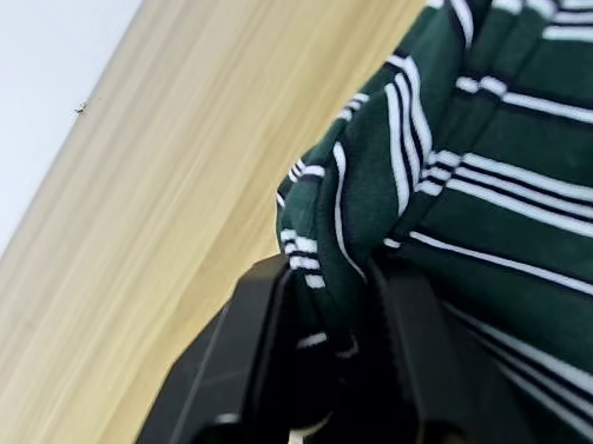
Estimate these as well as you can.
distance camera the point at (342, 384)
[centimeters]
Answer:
7.8 cm
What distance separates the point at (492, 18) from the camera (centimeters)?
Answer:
9.1 cm
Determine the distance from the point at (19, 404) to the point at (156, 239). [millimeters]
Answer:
200 mm
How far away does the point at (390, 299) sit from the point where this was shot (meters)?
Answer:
0.067 m
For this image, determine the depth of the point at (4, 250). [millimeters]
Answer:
595 mm
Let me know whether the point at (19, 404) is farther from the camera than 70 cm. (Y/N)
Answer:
N
